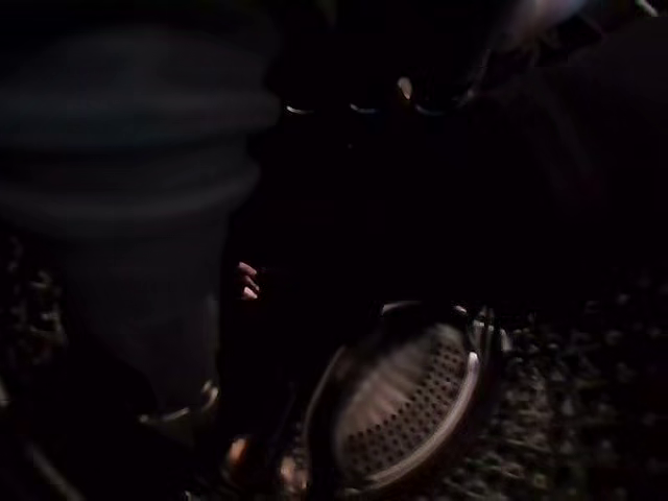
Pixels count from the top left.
What's the as-the-crow-flies distance from the surface at (604,415) to the surface at (648,61)? I need it in metres. 0.129
Is the surface at (648,61) further away from the camera than the surface at (92,130)? Yes or no? yes
Along the viewing direction, how far away is the surface at (140,87)? I need it in metres. 0.048
Give me the depth of the surface at (604,415). I need it in metres. 0.101
Of the surface at (153,280) and the surface at (61,222), which is a longer way from the camera? surface at (153,280)
At what distance from the camera does the surface at (561,420) appear? I need it in metres. 0.113
